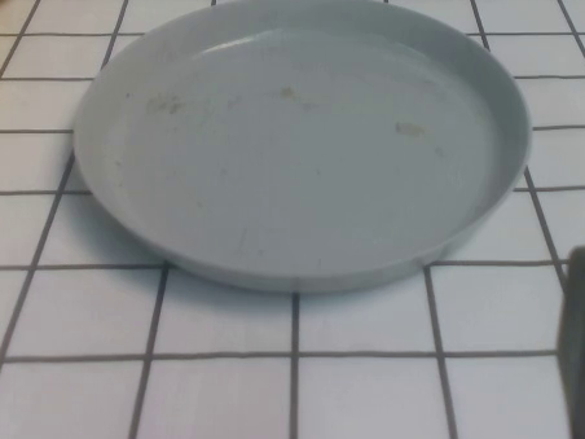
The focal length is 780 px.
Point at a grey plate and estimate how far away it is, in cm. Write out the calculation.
Position in the image: (306, 146)
Endpoints: (74, 143), (529, 143)
Size in the image = 529 - 74 = 455 px
Real size ≈ 19.0 cm
Distance from the camera = focal length * real size / size in the image = 780 * 19.0 / 455 = 32.6 cm
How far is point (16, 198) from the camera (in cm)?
32.8
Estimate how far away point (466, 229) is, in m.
0.293
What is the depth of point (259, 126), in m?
0.362
